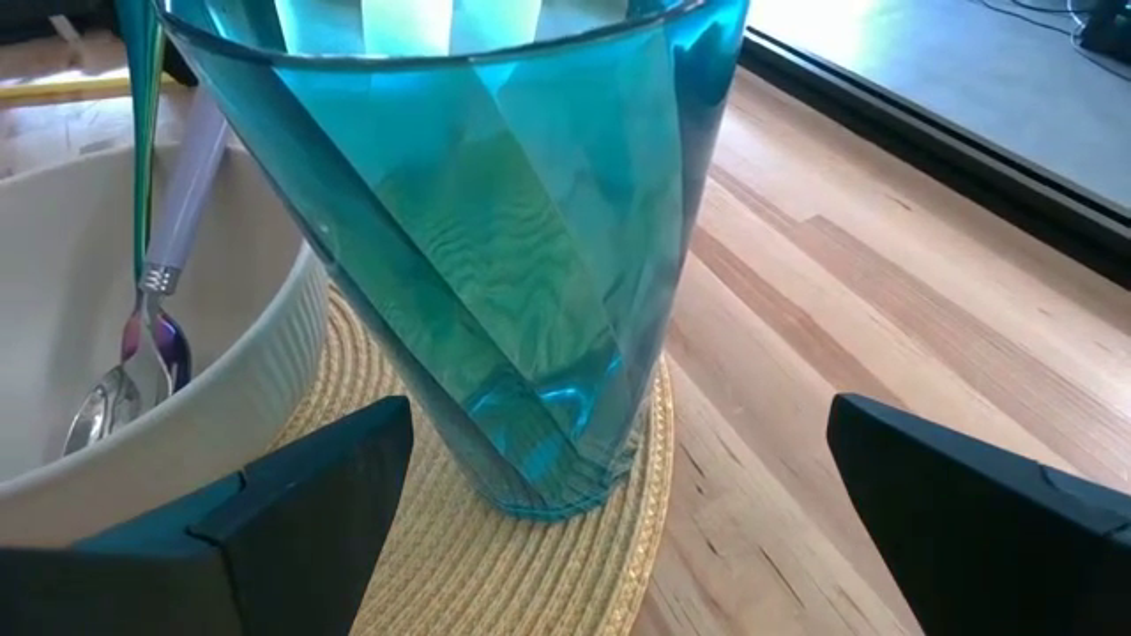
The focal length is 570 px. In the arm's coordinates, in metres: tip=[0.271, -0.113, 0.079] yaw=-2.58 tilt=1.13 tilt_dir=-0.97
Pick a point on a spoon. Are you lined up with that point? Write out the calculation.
Spoon: pixel (122, 382)
Where the gripper would land, going straight down: (634, 582)
Gap right in the image ≈ -0.170 m
Gap up in the image ≈ 0.058 m
Image right, in the arm's axes = (cos(yaw), sin(yaw)) = (cos(-2.58), sin(-2.58)) = (-0.846, -0.533)
Image up, in the arm's axes = (-sin(yaw), cos(yaw)) = (0.533, -0.846)
Move = gap right × image right + gap up × image up = -0.170 × (-0.846, -0.533) + 0.058 × (0.533, -0.846) = (0.175, 0.042) m
Target = tip + move = (0.271, -0.113) + (0.175, 0.042) = (0.446, -0.071) m
Distance to move = √(0.175² + 0.042²) = 0.180 m
Lined up (within 0.02 m)? 0.180 ≥ 0.02, so no
